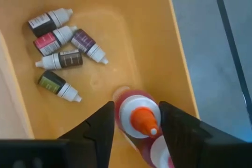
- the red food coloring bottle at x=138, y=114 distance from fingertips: 0.018 meters
